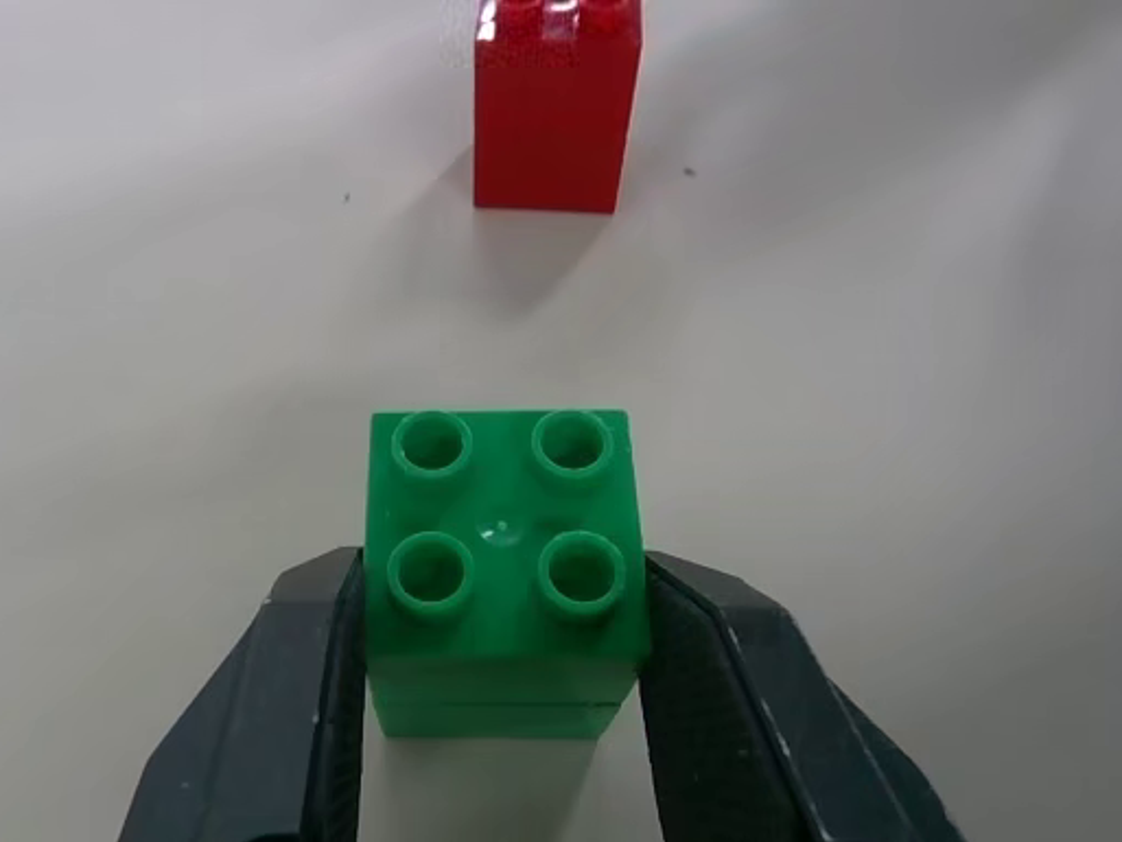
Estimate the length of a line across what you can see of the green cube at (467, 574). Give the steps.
Physical span ≈ 2.9 cm
Endpoints: (366, 574), (641, 574)
Apparent span = 641 − 366 = 275 px
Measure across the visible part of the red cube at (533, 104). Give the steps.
Physical span ≈ 3.1 cm
Endpoints: (475, 104), (630, 104)
Apparent span = 630 − 475 = 155 px
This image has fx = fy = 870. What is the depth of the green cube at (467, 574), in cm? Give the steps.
Distance from the camera = focal length × physical span ÷ apparent span = 870 × 2.9 ÷ 275 = 9.2 cm
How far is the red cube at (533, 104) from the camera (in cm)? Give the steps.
Distance from the camera = focal length × physical span ÷ apparent span = 870 × 3.1 ÷ 155 = 17.4 cm
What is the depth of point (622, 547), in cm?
9.2
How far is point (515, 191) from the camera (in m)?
0.189
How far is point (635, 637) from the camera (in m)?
0.089
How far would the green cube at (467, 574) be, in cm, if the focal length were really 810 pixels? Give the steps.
Distance from the camera = focal length × physical span ÷ apparent span = 810 × 2.9 ÷ 275 = 8.5 cm
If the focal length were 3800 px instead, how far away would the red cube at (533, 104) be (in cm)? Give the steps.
Distance from the camera = focal length × physical span ÷ apparent span = 3800 × 3.1 ÷ 155 = 76.0 cm
